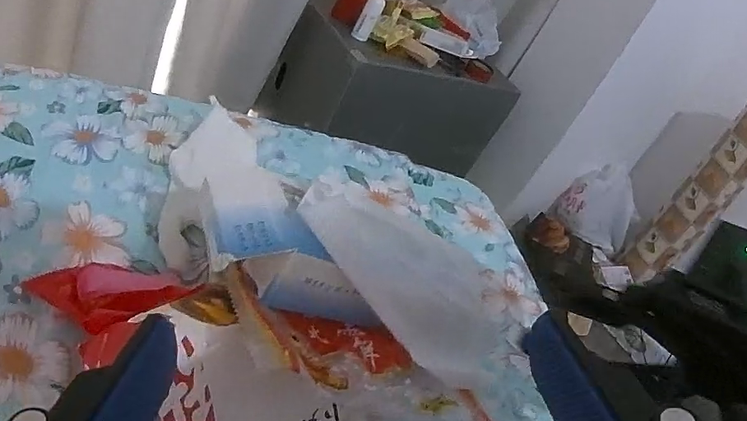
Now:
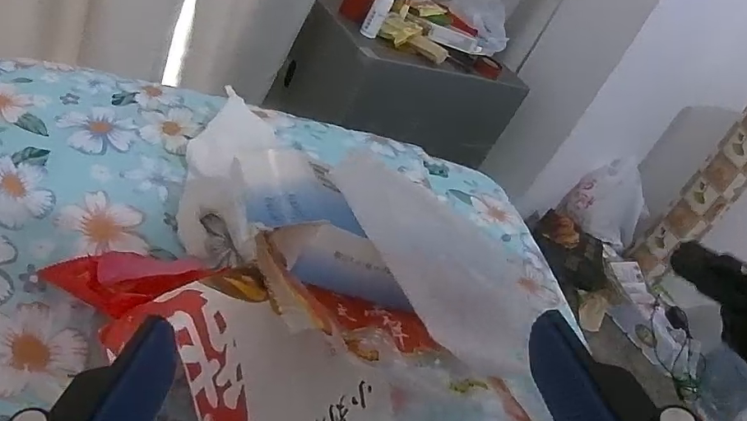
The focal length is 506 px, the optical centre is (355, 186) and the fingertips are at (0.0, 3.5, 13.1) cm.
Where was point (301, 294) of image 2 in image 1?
[268, 323]
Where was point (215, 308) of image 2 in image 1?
[182, 333]
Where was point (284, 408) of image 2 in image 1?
out of view
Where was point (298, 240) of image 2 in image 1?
[268, 268]
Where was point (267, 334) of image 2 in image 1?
[235, 359]
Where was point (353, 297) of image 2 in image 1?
[325, 319]
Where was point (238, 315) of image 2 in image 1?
[207, 339]
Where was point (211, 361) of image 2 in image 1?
[179, 384]
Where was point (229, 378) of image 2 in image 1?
[197, 399]
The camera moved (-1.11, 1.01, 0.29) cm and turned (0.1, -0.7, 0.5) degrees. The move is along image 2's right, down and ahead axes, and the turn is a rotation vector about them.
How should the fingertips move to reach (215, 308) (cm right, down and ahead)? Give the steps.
In image 1: (182, 333)
Lens distortion: too large to triangulate
Depth ≈ 17.8 cm
Right of the camera ≈ -5.2 cm
Down from the camera ≈ 4.5 cm
From the fingertips = (right, down, depth) - fingertips = (-5.2, 4.5, 17.8) - (0.0, 3.5, 13.1) = (-5.2, 1.0, 4.7) cm
Between the fingers? no
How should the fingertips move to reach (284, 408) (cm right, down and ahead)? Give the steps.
In image 1: out of view, so can't triangulate
Depth ≈ 20.5 cm
Right of the camera ≈ -3.1 cm
Down from the camera ≈ 9.7 cm
From the fingertips = (right, down, depth) - fingertips = (-3.1, 9.7, 20.5) - (0.0, 3.5, 13.1) = (-3.1, 6.2, 7.4) cm
Between the fingers? no
